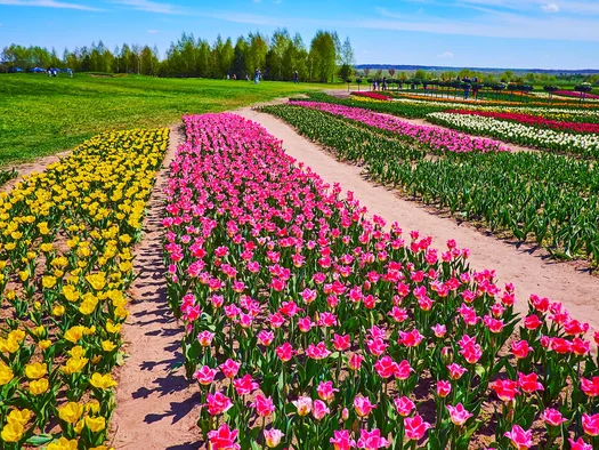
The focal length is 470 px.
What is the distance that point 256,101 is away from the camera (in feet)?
129

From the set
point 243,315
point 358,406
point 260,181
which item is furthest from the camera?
point 260,181

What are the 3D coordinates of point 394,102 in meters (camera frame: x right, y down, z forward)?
(7.22, -9.34, 35.92)

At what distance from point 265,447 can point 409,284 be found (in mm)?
2769

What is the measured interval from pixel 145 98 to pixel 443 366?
38.3m

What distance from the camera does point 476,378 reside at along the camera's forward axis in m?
4.31

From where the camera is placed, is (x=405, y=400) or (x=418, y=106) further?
(x=418, y=106)

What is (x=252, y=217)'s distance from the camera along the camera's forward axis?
779cm

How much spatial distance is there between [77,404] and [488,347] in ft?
10.7

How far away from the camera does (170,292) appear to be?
212 inches

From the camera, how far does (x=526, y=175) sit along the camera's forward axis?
1260 cm

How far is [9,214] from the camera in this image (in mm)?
7705

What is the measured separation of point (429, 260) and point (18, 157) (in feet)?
48.6

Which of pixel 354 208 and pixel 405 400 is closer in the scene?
pixel 405 400

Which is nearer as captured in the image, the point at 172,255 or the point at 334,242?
the point at 172,255

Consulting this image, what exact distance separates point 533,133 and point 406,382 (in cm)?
1893

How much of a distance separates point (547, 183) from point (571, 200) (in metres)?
2.66

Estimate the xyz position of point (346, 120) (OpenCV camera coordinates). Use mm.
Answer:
(2437, -5430, 24569)

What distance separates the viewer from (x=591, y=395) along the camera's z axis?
122 inches

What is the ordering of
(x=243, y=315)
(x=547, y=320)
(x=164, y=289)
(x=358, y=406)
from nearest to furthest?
(x=358, y=406) → (x=243, y=315) → (x=547, y=320) → (x=164, y=289)

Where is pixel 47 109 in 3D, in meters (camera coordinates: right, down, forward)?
(-16.07, -7.38, 30.32)

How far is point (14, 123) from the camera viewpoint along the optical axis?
24.8 meters

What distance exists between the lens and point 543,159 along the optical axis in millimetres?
14030
